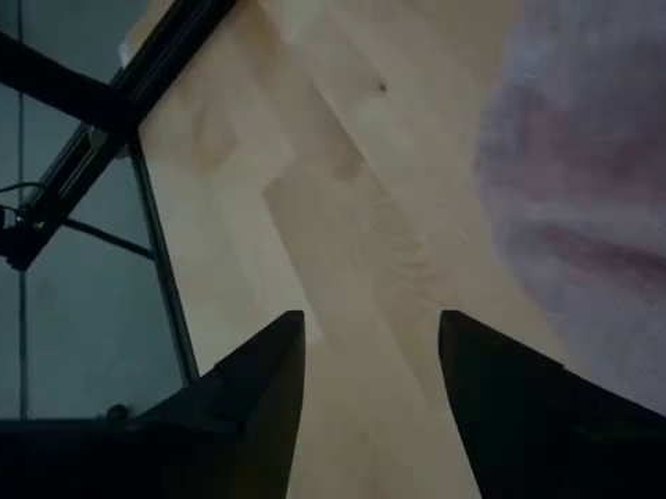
Looking down the gripper's axis, how far ahead of the tips is the pink garment near (622, 167)?
(A) 19 cm (B) 12 cm (C) 7 cm
-> (B) 12 cm
Need the left-right offset of the pink garment near (622, 167) wrt the fingertips.
(A) right 13 cm (B) left 13 cm
-> (A) right 13 cm
need the TCP aimed at the pink garment near (622, 167), camera frame up or down?
(A) up (B) down
-> (A) up
